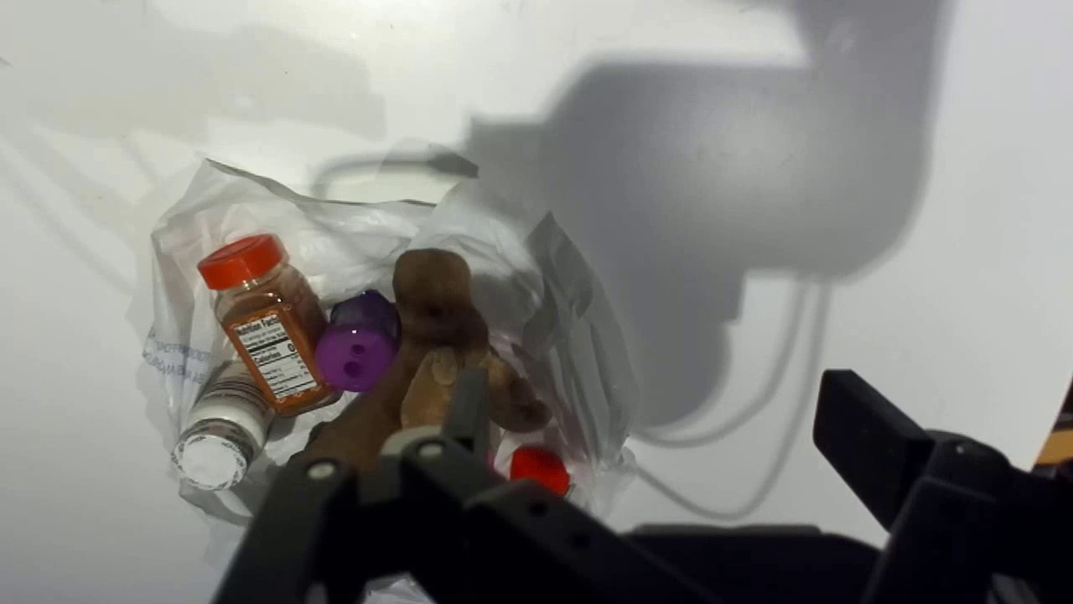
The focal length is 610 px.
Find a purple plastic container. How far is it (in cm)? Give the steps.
Position in the image: (360, 343)
Edges: (339, 389), (380, 294)
Span in the image = √((380 − 339)² + (389 − 294)²) = 103 px
Physical span ≈ 6.4 cm
Distance from the camera = focal length × physical span / span in the image = 610 × 6.4 / 103 = 37.9 cm
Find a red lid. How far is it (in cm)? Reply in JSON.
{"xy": [243, 260], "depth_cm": 34.0}
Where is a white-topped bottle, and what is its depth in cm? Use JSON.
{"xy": [225, 431], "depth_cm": 34.0}
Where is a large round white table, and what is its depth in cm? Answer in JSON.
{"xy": [1006, 251], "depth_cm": 43.6}
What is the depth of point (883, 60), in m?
0.37
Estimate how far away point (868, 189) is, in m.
0.41
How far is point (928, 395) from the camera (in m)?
0.48
